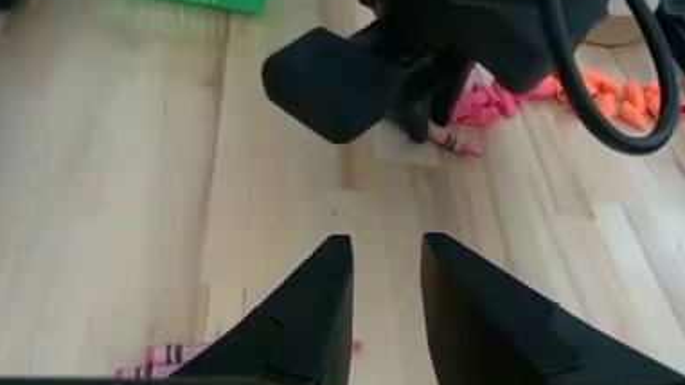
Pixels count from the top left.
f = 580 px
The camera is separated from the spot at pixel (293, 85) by 0.279 m.
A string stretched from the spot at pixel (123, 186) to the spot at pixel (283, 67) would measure 0.102 m.
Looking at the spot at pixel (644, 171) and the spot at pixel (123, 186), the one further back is the spot at pixel (644, 171).
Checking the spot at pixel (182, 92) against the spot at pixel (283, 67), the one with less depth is the spot at pixel (283, 67).
